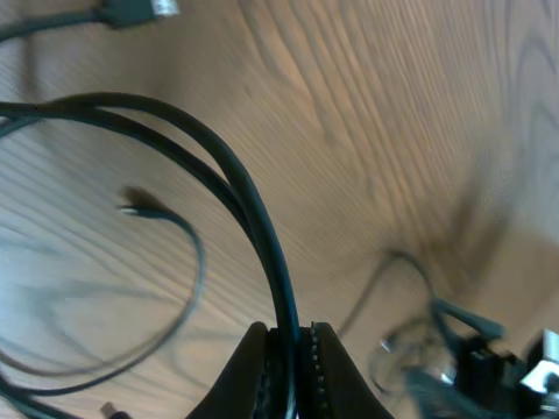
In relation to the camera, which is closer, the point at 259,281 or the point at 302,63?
the point at 302,63

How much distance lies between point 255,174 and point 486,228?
421 millimetres

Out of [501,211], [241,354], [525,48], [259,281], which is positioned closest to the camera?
[241,354]

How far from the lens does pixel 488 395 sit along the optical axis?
1.144 feet

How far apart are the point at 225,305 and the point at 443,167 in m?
0.283

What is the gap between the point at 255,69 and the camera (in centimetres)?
25.7

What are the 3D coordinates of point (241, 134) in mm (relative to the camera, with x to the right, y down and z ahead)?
(-27, -54, 274)

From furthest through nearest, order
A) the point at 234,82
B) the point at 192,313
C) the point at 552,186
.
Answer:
the point at 552,186
the point at 192,313
the point at 234,82

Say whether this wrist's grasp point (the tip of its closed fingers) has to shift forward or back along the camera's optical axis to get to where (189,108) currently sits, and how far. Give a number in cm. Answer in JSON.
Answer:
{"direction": "forward", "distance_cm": 15.1}

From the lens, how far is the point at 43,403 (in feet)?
0.956

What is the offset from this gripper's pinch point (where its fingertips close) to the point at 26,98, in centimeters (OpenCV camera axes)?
(-13.4, -9.2, 10.5)

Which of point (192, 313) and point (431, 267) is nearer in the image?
point (192, 313)

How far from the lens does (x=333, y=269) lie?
0.404m

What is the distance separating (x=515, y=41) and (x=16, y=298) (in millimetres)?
501

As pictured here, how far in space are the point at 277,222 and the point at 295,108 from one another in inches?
3.93

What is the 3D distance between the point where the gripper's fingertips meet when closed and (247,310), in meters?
0.276

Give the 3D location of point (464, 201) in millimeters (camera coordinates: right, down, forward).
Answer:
(241, -10, 485)

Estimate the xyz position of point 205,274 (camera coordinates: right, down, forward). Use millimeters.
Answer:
(-61, 54, 316)

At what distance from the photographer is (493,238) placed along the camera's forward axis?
1.917ft

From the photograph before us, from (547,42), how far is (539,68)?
0.092 ft

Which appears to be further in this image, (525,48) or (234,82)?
(525,48)

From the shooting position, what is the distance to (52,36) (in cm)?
19.4

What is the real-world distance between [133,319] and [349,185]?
22.0 centimetres

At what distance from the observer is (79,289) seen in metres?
0.264

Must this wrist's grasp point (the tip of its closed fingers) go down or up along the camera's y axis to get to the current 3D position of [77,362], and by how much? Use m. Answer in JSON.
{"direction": "down", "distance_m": 0.083}

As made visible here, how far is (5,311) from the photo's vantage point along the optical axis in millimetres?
245

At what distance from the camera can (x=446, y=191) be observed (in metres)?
0.451
